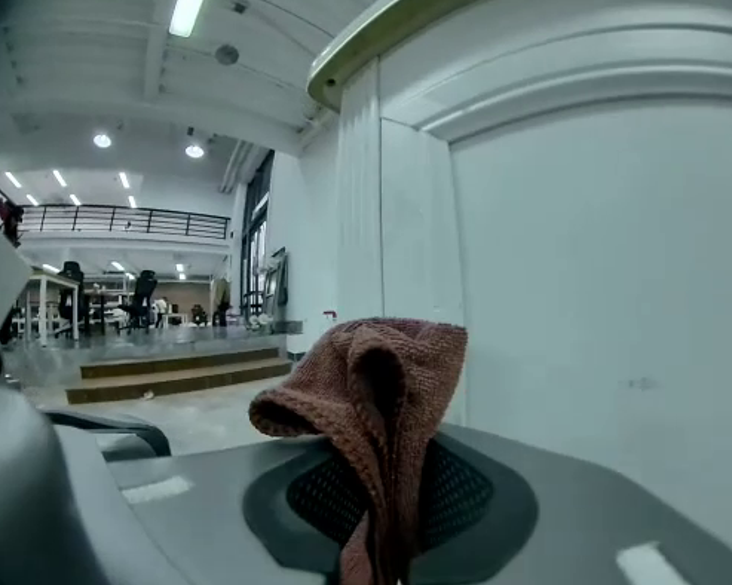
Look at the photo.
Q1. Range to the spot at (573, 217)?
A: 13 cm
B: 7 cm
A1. B

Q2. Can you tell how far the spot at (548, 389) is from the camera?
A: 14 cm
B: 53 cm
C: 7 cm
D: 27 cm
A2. C

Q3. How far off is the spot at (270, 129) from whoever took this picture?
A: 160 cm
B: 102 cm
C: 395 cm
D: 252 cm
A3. D

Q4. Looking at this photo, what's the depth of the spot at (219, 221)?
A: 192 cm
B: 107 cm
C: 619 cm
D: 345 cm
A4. C

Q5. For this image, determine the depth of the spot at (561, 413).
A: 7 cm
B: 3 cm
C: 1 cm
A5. A

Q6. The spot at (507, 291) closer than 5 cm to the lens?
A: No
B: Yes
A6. A

